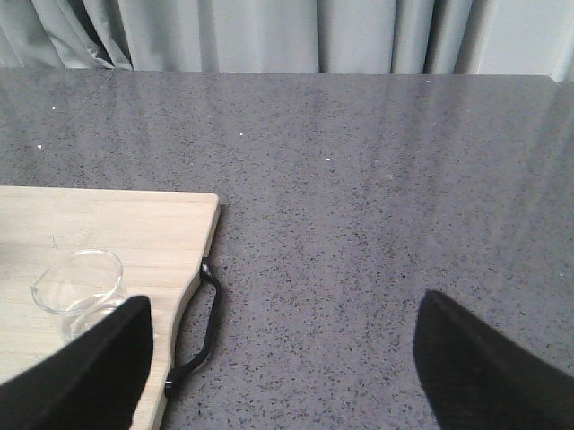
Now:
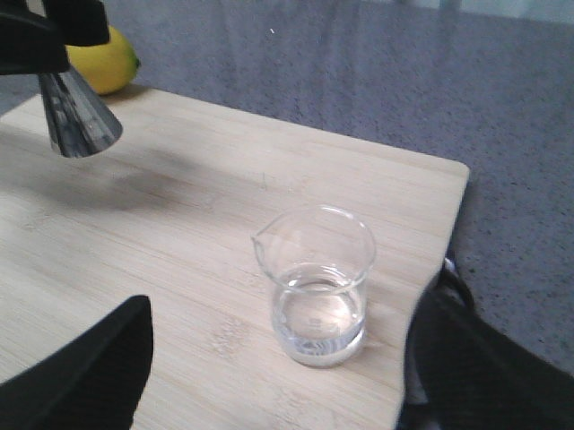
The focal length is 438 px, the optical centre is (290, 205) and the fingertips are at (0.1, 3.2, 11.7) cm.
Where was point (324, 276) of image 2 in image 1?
[104, 301]
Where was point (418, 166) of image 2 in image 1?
[181, 202]
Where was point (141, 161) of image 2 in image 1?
out of view
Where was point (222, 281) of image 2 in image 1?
[24, 330]
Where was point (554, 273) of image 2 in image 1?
[278, 254]
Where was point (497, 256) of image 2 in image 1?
[242, 253]
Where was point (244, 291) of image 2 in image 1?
[43, 332]
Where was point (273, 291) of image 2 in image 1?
[63, 323]
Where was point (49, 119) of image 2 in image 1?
out of view
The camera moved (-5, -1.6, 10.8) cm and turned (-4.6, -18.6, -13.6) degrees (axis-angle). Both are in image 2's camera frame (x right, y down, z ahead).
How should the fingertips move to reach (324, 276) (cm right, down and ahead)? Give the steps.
Match in image 1: (104, 301)
Lens distortion: small
With the camera's turn undone = (104, 301) rotated by (4.6, 18.6, 13.6) degrees = (245, 232)
Shift in x = 245 - 324 = -79 px
Pixels from centre = 245 - 290 = -45 px
Depth = (focal length × move right - pixels from centre × move ahead) / shift = (438 × (-5) - (-45) × 10.8) / (-79) = (-2190 - (-486)) / (-79) = -1704 / (-79) = 21.6 cm
Right of the camera = (x - centre x) × depth / focal length = (324 - 290) × 21.6 / 438 = 1.7 cm
Down from the camera = (y - centre y) × depth / focal length = (276 - 205) × 21.6 / 438 = 3.5 cm
Offset = (right, down, depth) - fingertips = (1.7, 3.5, 21.6) - (0.1, 3.2, 11.7) = (1.6, 0.3, 9.9) cm
Between the fingers? no
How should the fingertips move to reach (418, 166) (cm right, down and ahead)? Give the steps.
Match in image 1: (181, 202)
Lens distortion: small
With the camera's turn undone = (181, 202) rotated by (4.6, 18.6, 13.6) degrees = (332, 159)
Shift in x = 332 - 418 = -86 px
Pixels from centre = 332 - 290 = 42 px
Depth = (focal length × move right - pixels from centre × move ahead) / shift = (438 × (-5) - 42 × 10.8) / (-86) = (-2190 - 453.6) / (-86) = -2643.6 / (-86) = 30.7 cm
Right of the camera = (x - centre x) × depth / focal length = (418 - 290) × 30.7 / 438 = 9.0 cm
Down from the camera = (y - centre y) × depth / focal length = (166 - 205) × 30.7 / 438 = -2.7 cm
Offset = (right, down, depth) - fingertips = (9.0, -2.7, 30.7) - (0.1, 3.2, 11.7) = (8.9, -5.9, 19.0) cm
Between the fingers? no
